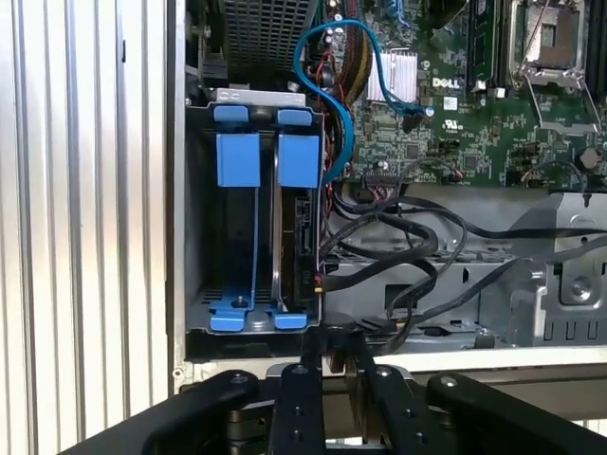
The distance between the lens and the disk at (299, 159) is 7 inches.
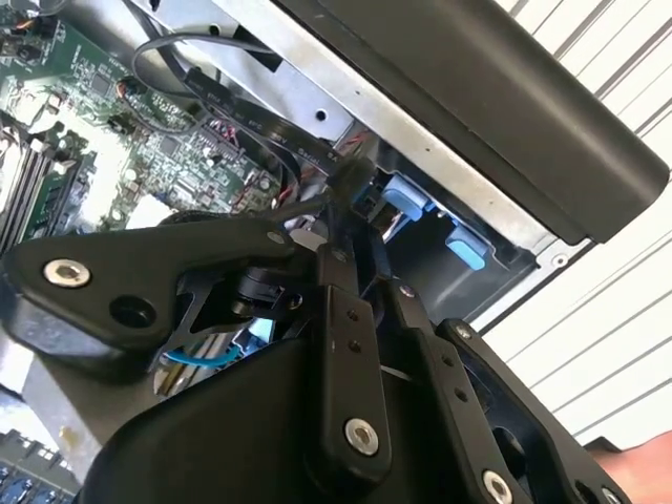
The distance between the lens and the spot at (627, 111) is 10 inches.
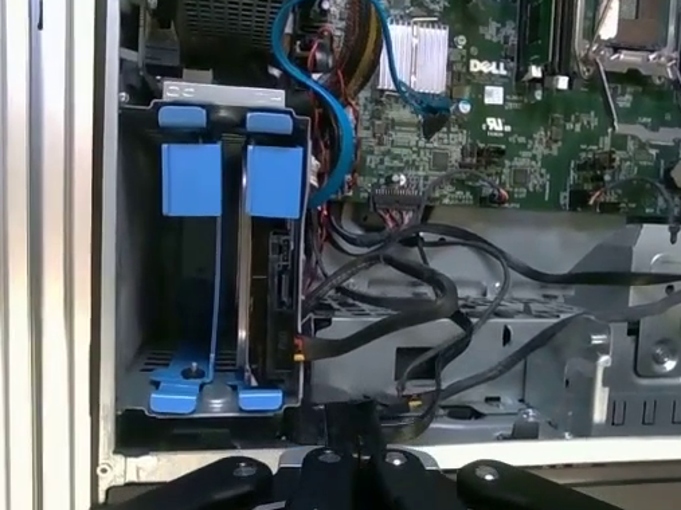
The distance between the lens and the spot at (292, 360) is 8 inches.
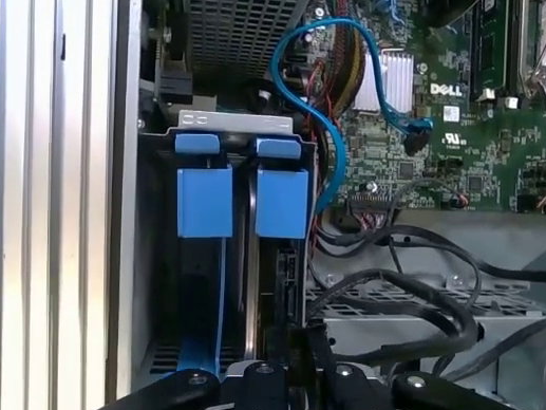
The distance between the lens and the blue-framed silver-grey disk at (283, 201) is 6 inches.
